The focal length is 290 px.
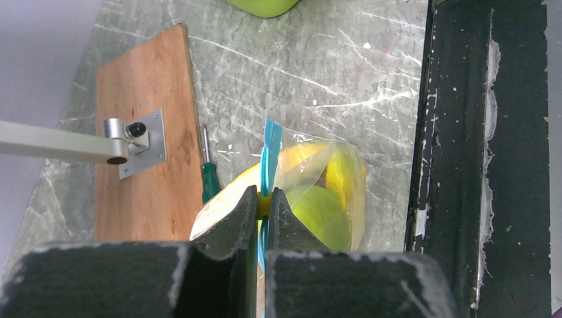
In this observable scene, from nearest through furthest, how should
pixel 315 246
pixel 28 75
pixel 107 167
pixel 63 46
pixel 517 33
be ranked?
pixel 315 246, pixel 517 33, pixel 107 167, pixel 28 75, pixel 63 46

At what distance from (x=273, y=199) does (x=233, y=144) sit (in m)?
0.32

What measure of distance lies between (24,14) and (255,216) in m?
0.74

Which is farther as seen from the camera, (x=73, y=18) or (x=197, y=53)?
(x=73, y=18)

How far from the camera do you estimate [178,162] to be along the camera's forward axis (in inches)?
17.68

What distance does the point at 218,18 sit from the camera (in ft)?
1.70

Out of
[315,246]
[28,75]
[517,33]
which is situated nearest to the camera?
[315,246]

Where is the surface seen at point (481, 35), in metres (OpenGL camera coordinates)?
(0.243, 0.152, -0.342)

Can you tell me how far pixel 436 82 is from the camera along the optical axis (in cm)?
34.9

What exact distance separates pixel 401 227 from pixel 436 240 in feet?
0.12

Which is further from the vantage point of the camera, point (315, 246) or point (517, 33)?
point (517, 33)

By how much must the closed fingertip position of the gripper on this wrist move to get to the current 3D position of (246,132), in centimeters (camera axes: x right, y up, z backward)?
(-4.4, 6.1, -28.3)

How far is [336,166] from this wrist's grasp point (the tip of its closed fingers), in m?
0.09

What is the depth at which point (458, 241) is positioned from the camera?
29.8 cm

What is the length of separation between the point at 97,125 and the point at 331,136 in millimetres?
454

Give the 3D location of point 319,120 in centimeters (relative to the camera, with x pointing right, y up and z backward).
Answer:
(5.4, 5.5, -39.4)

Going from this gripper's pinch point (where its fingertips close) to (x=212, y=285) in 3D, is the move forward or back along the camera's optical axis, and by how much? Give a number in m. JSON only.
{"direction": "back", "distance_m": 0.104}

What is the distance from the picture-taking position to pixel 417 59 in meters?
0.37

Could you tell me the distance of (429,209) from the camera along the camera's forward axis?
12.48 inches

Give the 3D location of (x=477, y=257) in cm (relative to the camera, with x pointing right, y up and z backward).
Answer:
(20.1, -9.8, -28.8)

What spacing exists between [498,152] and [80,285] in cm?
37.5

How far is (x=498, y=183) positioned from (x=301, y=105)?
25.0cm

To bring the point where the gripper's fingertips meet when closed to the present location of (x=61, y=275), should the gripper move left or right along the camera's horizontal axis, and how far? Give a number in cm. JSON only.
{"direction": "left", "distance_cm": 1.8}

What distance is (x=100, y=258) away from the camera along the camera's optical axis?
0.108ft

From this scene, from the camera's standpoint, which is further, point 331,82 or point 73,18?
point 73,18

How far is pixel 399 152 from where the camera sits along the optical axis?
0.34 m

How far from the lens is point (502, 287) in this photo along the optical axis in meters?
0.27
